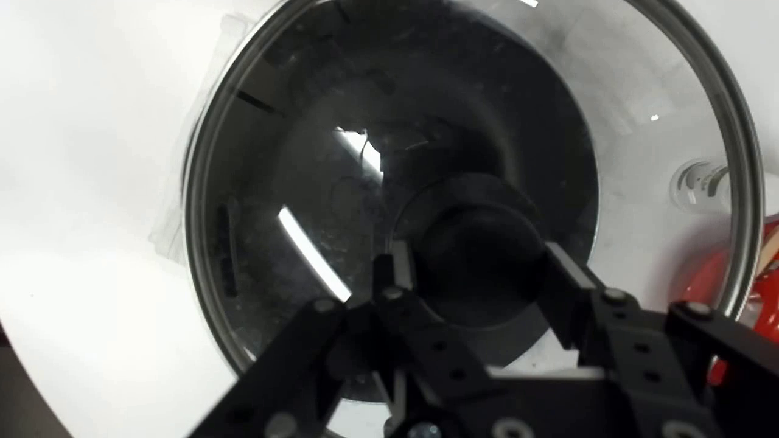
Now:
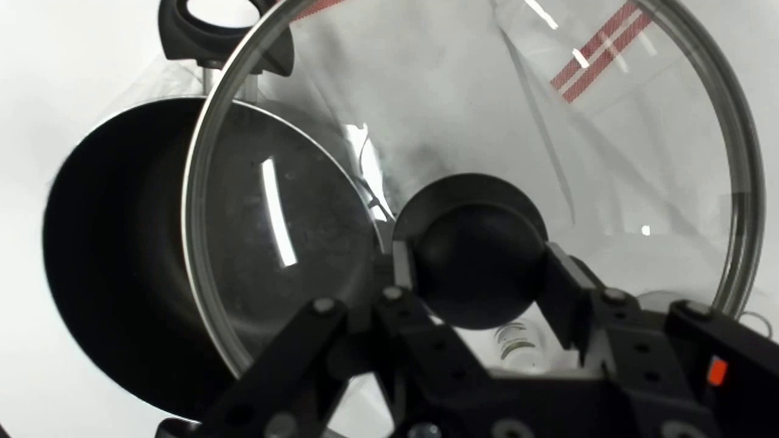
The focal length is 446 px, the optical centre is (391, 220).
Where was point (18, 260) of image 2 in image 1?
[150, 341]
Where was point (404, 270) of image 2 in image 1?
on the gripper
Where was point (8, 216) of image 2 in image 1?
[125, 296]
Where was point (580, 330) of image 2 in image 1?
on the gripper
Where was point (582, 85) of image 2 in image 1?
out of view
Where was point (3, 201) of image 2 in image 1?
[115, 283]
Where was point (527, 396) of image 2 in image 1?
on the gripper
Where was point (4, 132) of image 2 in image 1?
[92, 206]
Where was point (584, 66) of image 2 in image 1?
out of view
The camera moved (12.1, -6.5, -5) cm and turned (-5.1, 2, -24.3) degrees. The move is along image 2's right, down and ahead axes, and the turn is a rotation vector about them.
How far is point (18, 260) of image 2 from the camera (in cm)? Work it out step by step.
Same point in image 1: (150, 341)
Lens distortion: small
Without the rotation = (150, 341) rotated by (5.1, -2, 24.3) degrees = (112, 189)
Shift in x = 112 - 18 = 94 px
Pixels from centre = 112 - 391 = -279 px
Depth = (focal length * move right - pixels from centre * move ahead) / shift = (446 * 12.1 - (-279) * (-5)) / 94 = (5396.6 - 1395) / 94 = 4001.6 / 94 = 42.6 cm
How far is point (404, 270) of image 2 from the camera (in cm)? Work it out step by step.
Same point in image 1: it moves with the camera, so can't triangulate
Estimated depth: about 14.3 cm
